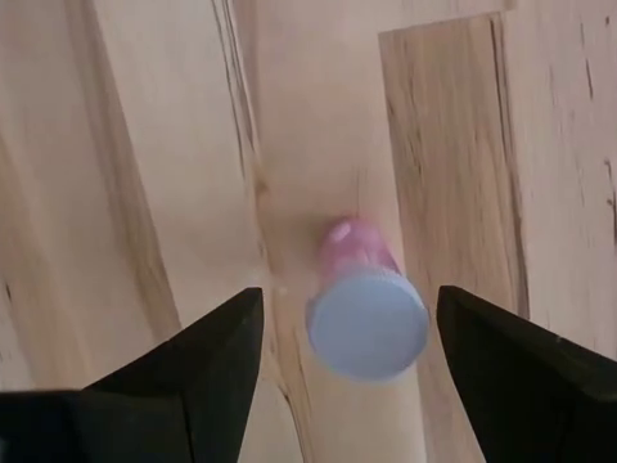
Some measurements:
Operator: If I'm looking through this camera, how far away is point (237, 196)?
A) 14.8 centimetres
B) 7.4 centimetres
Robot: A
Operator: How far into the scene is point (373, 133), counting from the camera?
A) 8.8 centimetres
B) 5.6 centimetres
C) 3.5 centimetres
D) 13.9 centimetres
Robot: D
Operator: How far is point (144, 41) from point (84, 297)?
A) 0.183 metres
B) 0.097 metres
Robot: B
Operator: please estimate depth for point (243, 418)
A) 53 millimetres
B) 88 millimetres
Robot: B
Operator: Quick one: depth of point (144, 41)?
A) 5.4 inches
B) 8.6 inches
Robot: A
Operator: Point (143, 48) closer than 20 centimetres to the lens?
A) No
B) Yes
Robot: B
